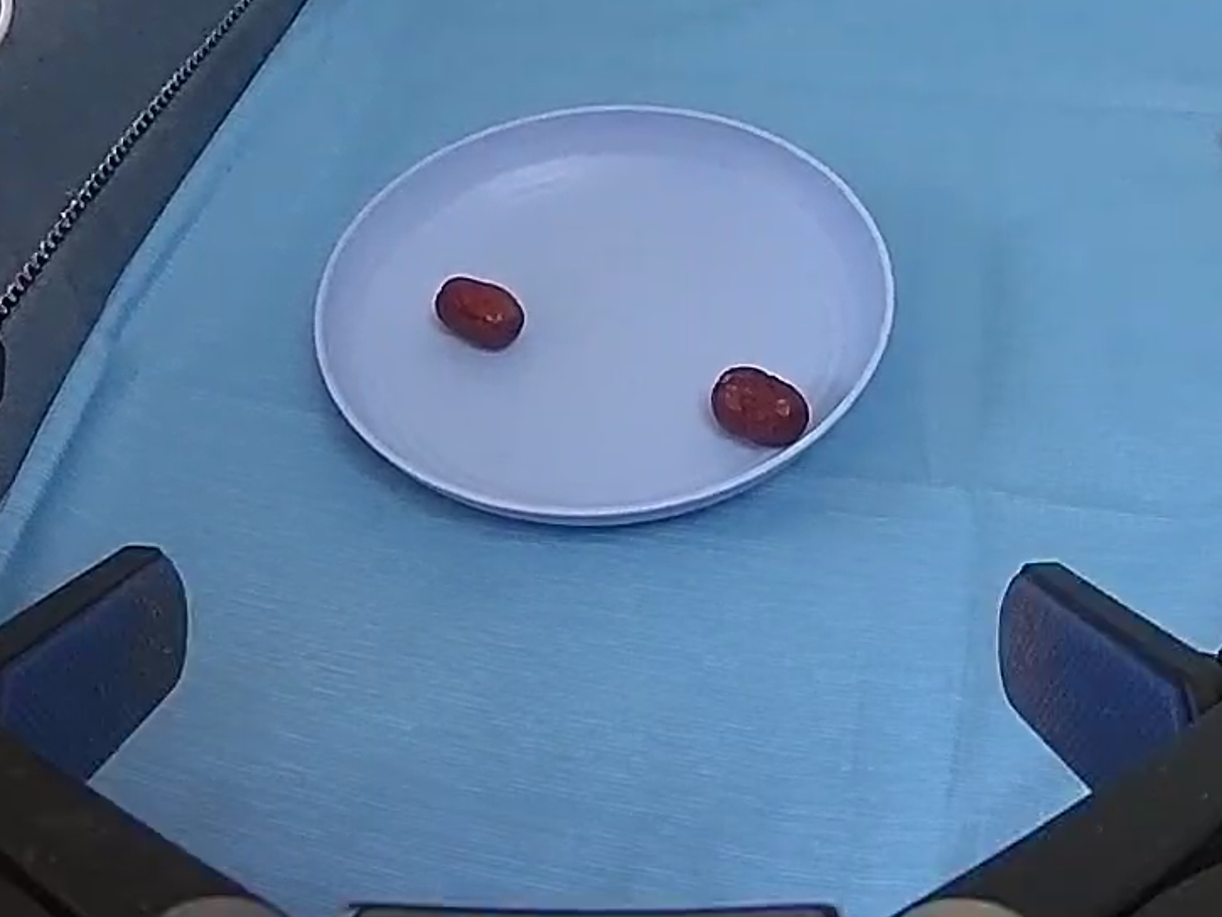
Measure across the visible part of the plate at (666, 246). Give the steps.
Physical size ~ 19.9 cm
Opposite edges: (316, 316), (892, 316)
Size in pixels = 892 - 316 = 576 px
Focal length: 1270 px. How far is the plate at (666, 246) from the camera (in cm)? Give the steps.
Distance from the camera = focal length * physical size / size in pixels = 1270 * 19.9 / 576 = 43.9 cm
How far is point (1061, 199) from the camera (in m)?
0.477
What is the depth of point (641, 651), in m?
0.353
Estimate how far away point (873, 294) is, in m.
0.422
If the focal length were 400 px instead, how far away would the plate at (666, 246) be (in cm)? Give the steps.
Distance from the camera = focal length * physical size / size in pixels = 400 * 19.9 / 576 = 13.8 cm
